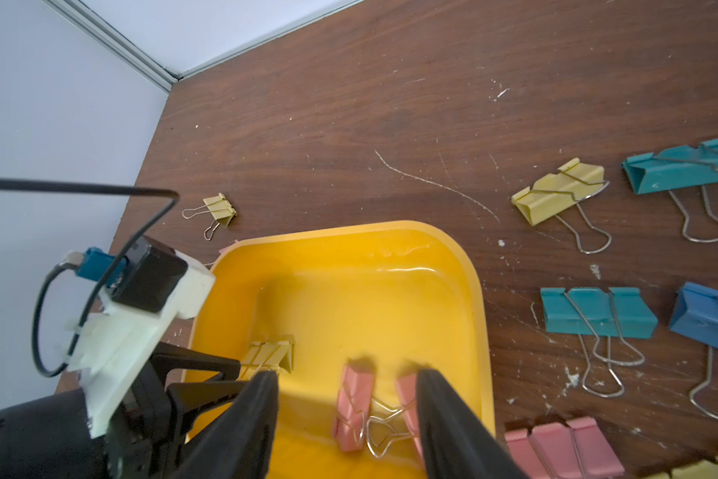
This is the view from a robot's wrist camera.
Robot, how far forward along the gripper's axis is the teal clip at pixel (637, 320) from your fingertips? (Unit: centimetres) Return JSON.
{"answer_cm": 6.2}
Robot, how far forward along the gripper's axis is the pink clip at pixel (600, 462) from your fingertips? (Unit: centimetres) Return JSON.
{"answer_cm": 2.3}
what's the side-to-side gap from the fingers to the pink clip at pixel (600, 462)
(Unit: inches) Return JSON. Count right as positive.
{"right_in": 5.6}
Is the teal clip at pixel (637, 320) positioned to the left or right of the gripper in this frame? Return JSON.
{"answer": "right"}
